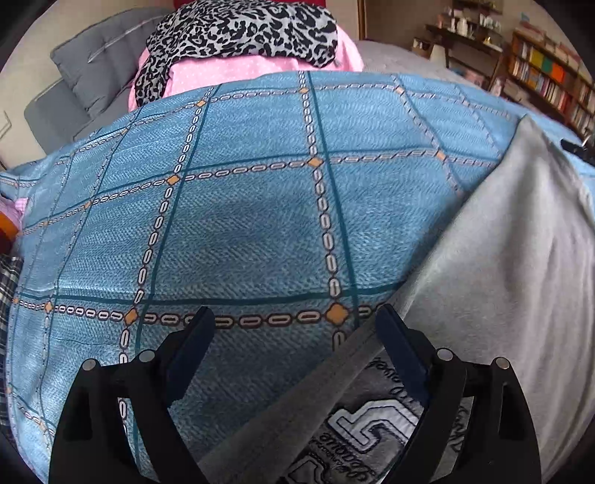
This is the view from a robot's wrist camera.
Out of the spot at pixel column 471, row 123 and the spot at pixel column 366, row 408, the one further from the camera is the spot at pixel column 471, row 123.
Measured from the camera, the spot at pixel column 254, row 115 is 0.217 m away.
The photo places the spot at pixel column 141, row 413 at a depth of 0.041 m.
